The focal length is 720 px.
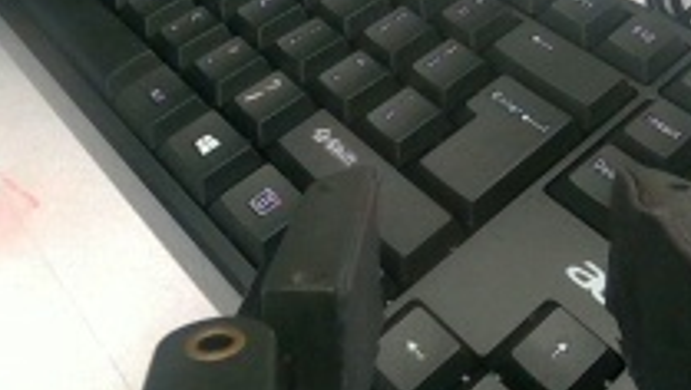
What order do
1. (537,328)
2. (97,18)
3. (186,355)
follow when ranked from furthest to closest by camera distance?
1. (97,18)
2. (537,328)
3. (186,355)

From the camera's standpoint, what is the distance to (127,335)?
0.550ft

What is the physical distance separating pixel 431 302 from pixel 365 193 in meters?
0.055

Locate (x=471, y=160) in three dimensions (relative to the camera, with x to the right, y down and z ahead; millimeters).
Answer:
(28, -8, 157)

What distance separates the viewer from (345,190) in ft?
0.309

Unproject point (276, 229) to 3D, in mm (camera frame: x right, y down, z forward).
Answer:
(-14, 7, 155)

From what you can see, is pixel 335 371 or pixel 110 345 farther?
pixel 110 345

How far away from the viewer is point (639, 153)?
15.2 cm

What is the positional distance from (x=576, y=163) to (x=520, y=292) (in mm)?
34

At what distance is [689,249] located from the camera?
74 mm

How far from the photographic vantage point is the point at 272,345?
0.071 meters

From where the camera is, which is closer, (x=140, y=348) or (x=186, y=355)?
(x=186, y=355)

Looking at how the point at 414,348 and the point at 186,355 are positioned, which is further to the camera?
the point at 414,348

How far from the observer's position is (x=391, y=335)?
0.447ft

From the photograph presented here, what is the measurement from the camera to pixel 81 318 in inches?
6.77

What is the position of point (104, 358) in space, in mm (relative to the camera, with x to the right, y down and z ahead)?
(-52, 36, 165)

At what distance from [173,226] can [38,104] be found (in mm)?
74

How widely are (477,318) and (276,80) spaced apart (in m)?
0.080

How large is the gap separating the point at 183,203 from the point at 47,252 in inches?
1.60

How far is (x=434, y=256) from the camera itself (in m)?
0.149

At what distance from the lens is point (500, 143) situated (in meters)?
0.158

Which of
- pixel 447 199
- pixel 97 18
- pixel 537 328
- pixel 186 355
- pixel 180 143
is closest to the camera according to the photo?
pixel 186 355

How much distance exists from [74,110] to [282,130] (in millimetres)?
70
